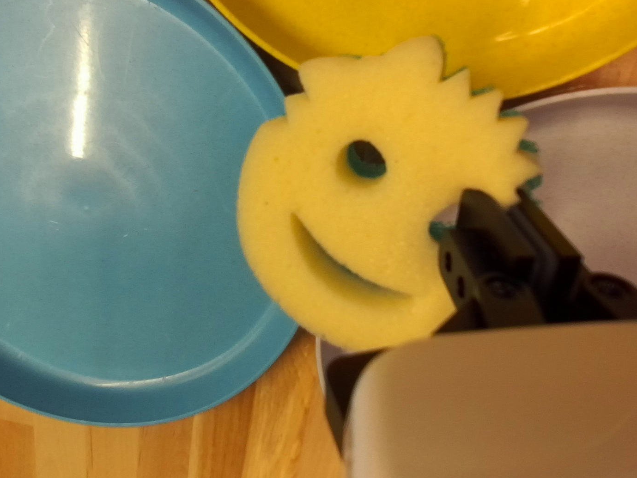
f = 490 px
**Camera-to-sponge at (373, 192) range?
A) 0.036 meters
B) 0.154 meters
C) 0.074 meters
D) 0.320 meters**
B) 0.154 meters

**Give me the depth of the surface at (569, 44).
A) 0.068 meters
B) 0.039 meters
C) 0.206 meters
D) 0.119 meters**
C) 0.206 meters

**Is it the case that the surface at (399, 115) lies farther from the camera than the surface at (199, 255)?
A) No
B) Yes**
A) No

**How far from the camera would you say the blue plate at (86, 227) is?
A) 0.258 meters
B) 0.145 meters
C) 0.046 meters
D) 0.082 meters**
A) 0.258 meters

